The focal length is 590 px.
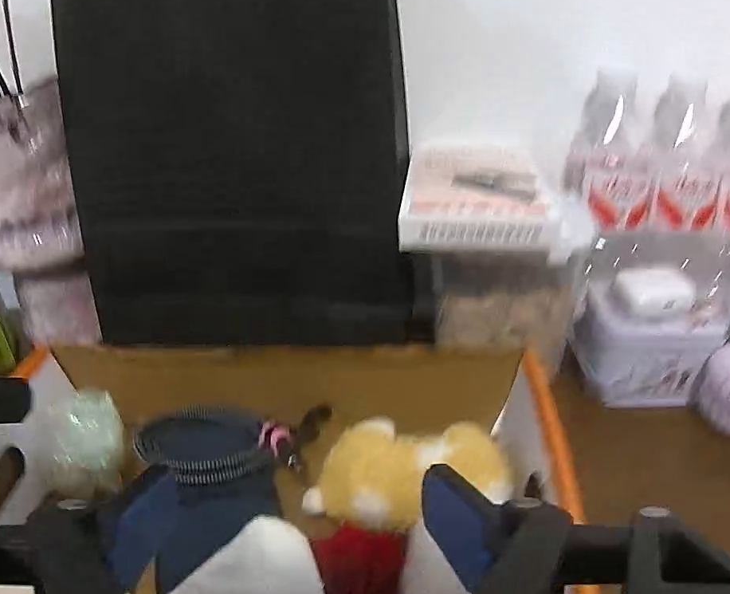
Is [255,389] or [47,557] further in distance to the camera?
[255,389]

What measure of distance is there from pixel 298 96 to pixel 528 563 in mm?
337

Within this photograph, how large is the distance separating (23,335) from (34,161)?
7.55 inches

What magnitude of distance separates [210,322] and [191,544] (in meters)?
0.209

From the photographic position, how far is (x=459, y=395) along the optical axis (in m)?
0.365

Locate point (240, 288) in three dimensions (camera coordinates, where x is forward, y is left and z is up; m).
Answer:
(0.434, 0.092, 0.007)

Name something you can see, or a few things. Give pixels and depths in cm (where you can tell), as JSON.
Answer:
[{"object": "open cardboard box", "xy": [288, 376], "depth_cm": 36.7}, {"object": "tin", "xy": [646, 340], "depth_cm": 38.2}, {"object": "pale green crumpled bag", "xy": [84, 436], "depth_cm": 31.7}, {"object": "coiled cable", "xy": [208, 460]}, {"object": "black paper bag", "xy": [232, 149], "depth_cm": 38.7}, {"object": "yellow plush toy", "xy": [415, 468]}]

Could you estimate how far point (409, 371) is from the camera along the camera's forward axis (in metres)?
0.359

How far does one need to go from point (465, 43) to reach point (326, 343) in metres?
0.258

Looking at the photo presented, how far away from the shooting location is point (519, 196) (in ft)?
1.201

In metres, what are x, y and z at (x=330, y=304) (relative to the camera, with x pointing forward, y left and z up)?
(0.428, 0.025, -0.005)

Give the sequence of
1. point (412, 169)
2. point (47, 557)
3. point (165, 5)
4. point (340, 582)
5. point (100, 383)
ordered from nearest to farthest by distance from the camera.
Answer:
point (47, 557) < point (340, 582) < point (165, 5) < point (100, 383) < point (412, 169)

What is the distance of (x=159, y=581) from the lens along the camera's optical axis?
258 mm

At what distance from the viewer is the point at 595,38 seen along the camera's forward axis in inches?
16.32

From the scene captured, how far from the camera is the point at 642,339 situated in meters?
0.383

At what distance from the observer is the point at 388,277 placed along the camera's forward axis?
410 mm

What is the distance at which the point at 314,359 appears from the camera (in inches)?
14.24

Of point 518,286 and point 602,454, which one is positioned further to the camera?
point 518,286
